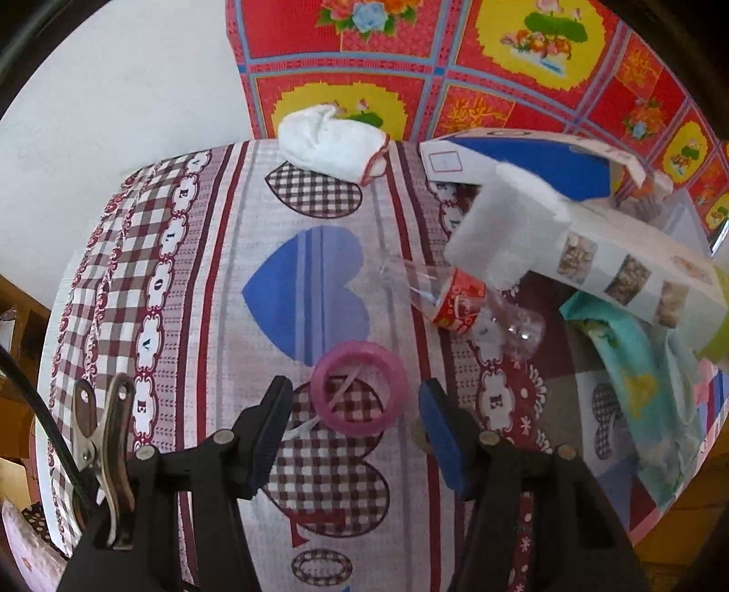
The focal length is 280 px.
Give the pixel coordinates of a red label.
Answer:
(460, 305)

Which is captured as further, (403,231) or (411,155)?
(411,155)

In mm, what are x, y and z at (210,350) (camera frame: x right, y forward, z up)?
(-78, 138, -22)

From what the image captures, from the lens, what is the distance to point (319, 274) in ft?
0.52

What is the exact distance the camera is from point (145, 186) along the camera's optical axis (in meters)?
0.18

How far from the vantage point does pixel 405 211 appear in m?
0.18

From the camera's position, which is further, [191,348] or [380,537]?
[191,348]

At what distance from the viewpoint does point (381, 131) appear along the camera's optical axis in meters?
0.17

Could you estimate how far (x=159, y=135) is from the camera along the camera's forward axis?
0.586 feet

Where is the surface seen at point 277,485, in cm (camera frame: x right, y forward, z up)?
(-3.7, 11.4, -8.5)

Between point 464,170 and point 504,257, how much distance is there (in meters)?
0.07

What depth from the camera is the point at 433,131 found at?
20.3 cm

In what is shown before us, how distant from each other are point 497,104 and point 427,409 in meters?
0.24

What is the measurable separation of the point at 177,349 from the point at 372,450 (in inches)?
4.69

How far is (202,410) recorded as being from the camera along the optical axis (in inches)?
4.93

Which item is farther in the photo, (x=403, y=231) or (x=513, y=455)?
(x=403, y=231)

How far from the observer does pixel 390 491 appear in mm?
116

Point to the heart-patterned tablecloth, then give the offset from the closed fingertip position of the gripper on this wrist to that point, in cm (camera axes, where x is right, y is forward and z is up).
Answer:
(182,283), offset (-10.6, 2.0, 5.2)

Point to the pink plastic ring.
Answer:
(360, 387)

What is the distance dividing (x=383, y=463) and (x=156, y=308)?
0.521 feet
